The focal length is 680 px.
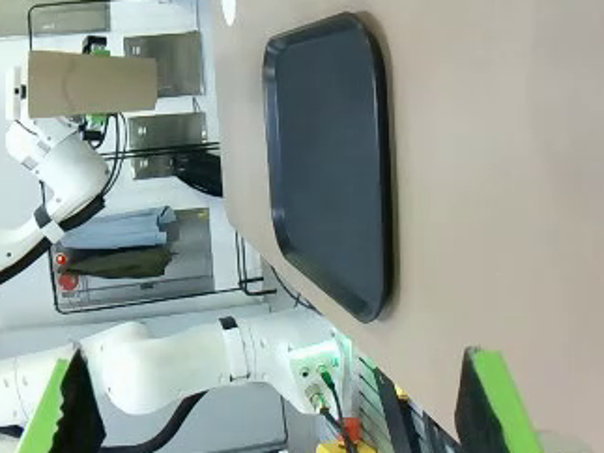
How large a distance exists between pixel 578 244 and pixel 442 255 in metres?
0.15

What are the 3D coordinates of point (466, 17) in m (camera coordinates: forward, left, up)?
(0.395, -0.102, 0.126)

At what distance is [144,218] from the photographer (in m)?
4.34

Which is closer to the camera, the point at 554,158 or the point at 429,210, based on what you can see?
the point at 554,158

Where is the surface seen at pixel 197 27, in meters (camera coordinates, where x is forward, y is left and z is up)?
(4.314, 0.686, 1.313)

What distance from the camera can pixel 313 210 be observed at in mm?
731

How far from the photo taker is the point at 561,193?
13.14 inches

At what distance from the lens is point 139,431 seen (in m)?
4.52

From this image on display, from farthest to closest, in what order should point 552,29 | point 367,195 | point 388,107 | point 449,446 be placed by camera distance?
point 449,446 → point 367,195 → point 388,107 → point 552,29

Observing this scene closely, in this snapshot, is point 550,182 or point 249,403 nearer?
point 550,182

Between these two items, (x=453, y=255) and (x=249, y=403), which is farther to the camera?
(x=249, y=403)

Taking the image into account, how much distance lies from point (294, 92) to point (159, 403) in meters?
0.54

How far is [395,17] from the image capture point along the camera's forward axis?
488mm

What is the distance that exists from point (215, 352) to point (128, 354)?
147mm

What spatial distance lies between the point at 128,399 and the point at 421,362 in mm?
599

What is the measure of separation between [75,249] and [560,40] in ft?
13.51

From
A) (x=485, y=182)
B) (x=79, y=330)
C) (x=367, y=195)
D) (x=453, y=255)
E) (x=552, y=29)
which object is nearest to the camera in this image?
(x=552, y=29)

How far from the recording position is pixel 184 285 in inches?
178.17

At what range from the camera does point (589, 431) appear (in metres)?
0.33

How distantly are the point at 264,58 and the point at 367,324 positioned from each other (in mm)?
361

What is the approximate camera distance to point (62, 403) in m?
0.12

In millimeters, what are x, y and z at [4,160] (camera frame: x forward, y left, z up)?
(4073, 1912, 414)

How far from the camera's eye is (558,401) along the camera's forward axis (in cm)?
35.2
